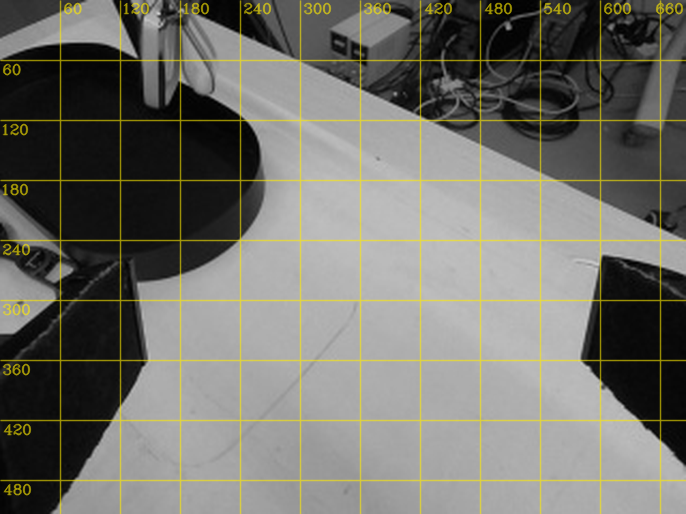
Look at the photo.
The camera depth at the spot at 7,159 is thirty-five centimetres.
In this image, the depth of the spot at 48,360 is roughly six centimetres.
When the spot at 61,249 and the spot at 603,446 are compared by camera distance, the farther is the spot at 61,249.
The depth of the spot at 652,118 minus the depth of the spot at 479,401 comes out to one hundred three centimetres.
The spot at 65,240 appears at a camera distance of twenty-seven centimetres.
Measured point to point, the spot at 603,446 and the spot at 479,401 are six centimetres apart.
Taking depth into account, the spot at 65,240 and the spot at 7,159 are fifteen centimetres apart.
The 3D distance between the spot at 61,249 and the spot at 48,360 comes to twenty-seven centimetres.
